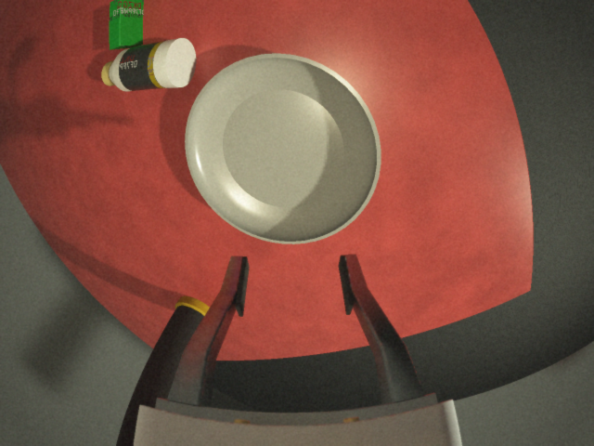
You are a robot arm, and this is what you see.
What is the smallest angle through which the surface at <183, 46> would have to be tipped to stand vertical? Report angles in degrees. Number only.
0
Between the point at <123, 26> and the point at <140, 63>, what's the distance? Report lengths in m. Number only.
0.068
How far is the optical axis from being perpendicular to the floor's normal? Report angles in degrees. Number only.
54
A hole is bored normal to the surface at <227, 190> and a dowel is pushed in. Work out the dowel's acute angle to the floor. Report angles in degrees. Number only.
67
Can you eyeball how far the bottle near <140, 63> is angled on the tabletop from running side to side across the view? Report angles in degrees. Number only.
6
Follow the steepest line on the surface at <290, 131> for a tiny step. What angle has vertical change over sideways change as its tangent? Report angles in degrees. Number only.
0
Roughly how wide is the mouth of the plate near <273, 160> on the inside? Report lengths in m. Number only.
0.184
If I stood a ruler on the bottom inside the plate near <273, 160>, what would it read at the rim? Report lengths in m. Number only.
0.023
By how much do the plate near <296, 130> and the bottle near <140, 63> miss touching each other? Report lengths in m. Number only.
0.021
